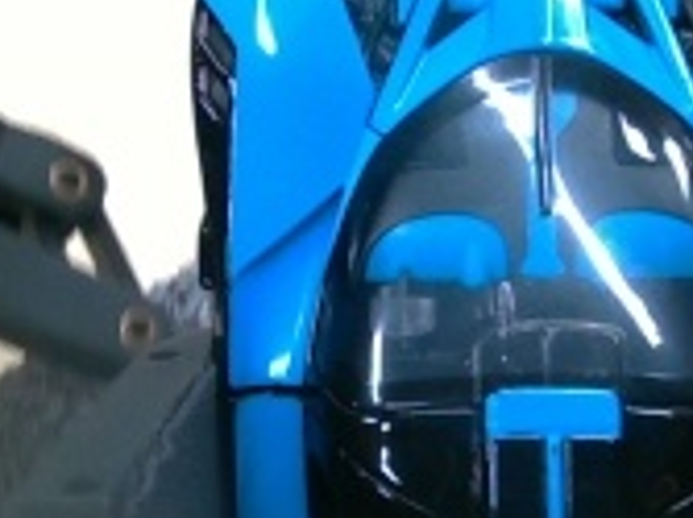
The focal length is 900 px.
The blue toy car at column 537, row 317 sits 72 mm from the camera.
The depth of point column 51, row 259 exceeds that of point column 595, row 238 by 52 mm.
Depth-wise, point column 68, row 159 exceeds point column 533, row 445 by 60 mm.
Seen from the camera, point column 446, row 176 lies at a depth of 77 mm.
